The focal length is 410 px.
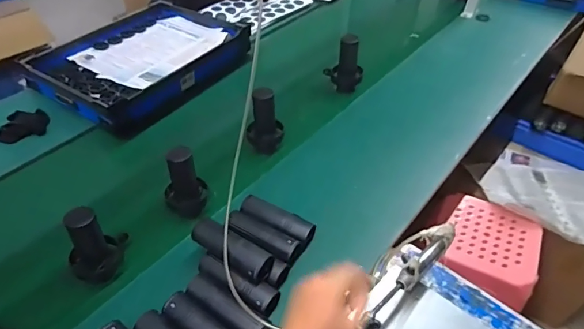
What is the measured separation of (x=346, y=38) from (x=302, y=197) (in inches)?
20.13

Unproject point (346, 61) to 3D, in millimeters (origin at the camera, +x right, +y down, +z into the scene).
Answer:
(158, -304, 1285)

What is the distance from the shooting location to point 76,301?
2.448 ft

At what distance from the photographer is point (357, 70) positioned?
51.08 inches

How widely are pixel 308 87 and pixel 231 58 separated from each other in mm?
288

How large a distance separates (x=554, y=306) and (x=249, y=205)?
4.051ft

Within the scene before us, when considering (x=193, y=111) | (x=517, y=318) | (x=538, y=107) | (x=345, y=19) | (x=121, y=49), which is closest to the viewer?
(x=517, y=318)

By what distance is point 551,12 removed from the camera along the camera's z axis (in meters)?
1.80

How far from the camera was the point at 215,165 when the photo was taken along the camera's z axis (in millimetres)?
1029

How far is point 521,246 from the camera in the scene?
1.25 m

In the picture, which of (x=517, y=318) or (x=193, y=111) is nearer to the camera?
(x=517, y=318)

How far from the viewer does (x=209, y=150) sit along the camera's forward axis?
1.09 metres

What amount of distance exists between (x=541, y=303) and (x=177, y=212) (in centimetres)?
134.3

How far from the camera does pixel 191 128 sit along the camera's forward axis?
46.73 inches

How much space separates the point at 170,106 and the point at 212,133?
19.0cm

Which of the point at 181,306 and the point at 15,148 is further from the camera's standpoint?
the point at 15,148

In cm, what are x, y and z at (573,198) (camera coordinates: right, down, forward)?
(96.1, 12.3, 150.0)

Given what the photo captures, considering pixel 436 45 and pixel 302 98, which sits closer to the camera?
pixel 302 98

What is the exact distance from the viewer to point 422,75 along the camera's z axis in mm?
1346

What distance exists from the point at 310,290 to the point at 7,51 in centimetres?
252.9

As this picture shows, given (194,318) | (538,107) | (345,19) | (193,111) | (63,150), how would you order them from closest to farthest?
(194,318)
(63,150)
(193,111)
(538,107)
(345,19)

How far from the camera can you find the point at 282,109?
1.32 metres

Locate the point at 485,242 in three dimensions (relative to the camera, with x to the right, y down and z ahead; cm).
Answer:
(56.8, 23.3, 125.7)
